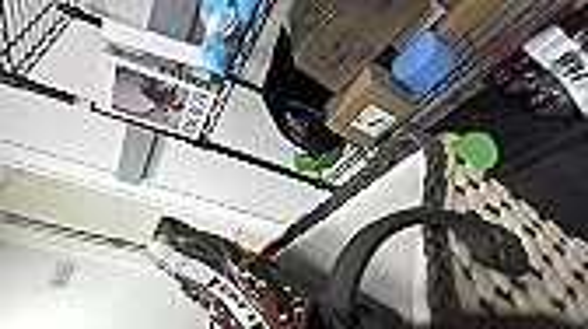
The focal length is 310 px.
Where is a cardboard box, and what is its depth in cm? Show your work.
Pixel: (372, 106)
Endpoints: (341, 134), (396, 85)
Apparent span = sqrt((396 - 341)^2 + (134 - 85)^2) = 74 px
Real span ≈ 17.3 cm
Distance from the camera = focal length * real span / apparent span = 310 * 17.3 / 74 = 72.5 cm
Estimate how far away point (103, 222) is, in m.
2.57
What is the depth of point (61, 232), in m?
2.54
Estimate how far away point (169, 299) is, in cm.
273.4
